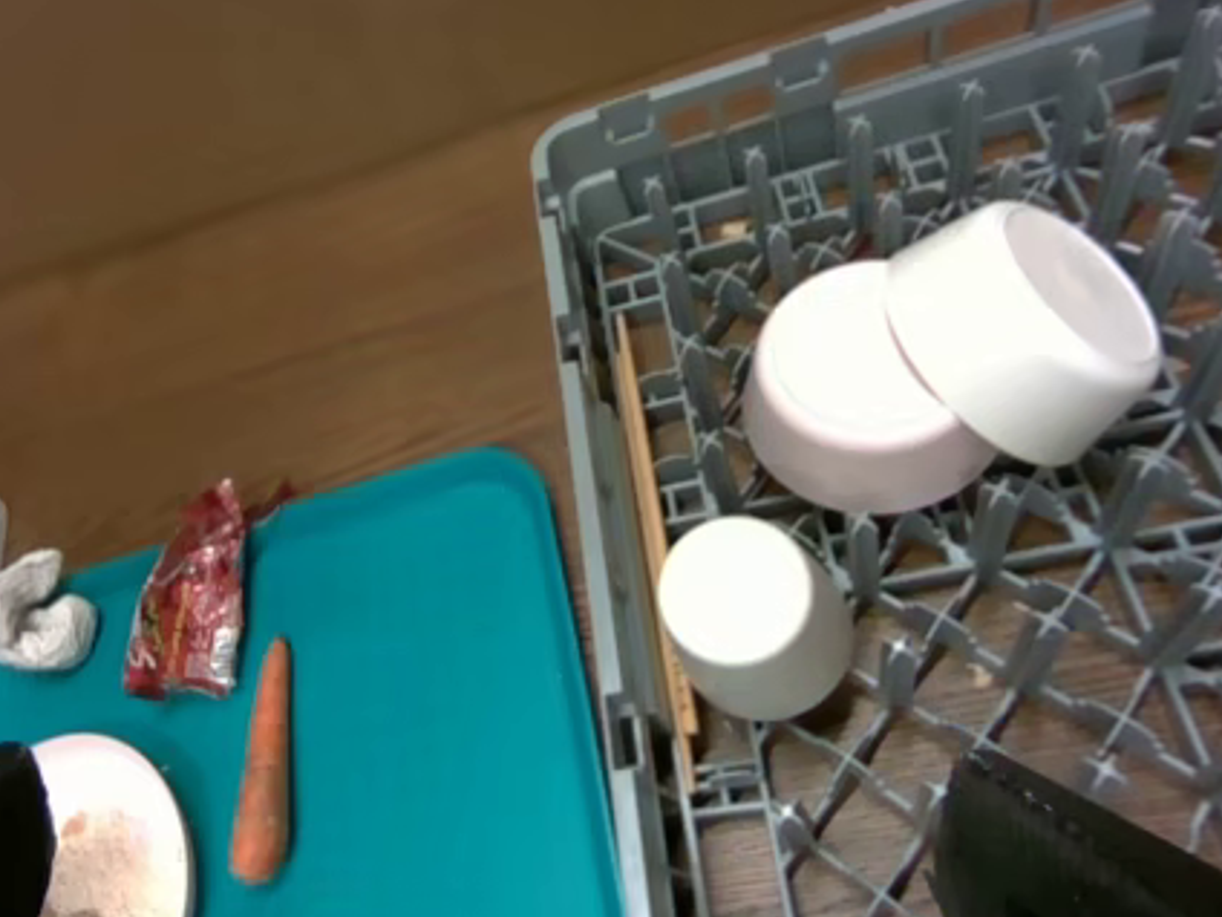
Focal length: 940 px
### Let me know whether the white cup at (750, 604) exceeds 7.8cm in width.
A. Yes
B. No
B

### Where along the depth axis is the white cup at (750, 604), counting from the camera?
A. 60.3cm
B. 190.8cm
C. 107.2cm
D. 33.9cm
D

### Give me the range from the camera to the thin wooden stick at (649, 506).
A. 86.6cm
B. 48.8cm
C. 27.5cm
D. 15.5cm
B

### What's the depth of the grey dish rack at (1148, 604) in this frame?
A. 39.8cm
B. 71.1cm
C. 22.3cm
D. 12.5cm
A

